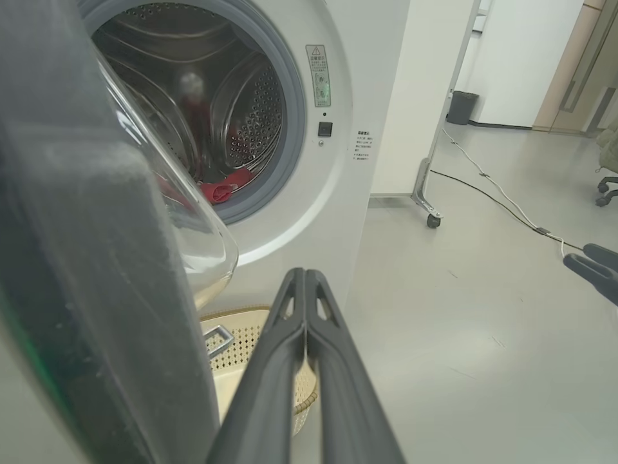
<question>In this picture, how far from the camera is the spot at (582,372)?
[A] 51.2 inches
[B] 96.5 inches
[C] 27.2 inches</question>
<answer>C</answer>
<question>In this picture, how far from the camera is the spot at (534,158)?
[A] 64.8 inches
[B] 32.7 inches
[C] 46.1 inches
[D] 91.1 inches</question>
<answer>D</answer>
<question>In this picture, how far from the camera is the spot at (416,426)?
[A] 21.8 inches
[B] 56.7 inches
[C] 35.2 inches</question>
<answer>A</answer>
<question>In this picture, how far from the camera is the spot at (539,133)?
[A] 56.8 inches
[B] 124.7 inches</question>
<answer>B</answer>
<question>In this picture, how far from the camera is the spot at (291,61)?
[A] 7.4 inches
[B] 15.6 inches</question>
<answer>B</answer>
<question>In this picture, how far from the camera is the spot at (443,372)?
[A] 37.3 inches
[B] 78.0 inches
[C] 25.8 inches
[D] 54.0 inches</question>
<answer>C</answer>
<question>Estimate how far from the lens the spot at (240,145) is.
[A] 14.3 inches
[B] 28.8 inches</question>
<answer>B</answer>
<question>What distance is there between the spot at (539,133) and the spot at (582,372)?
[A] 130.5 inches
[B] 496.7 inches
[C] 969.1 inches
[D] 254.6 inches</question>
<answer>A</answer>
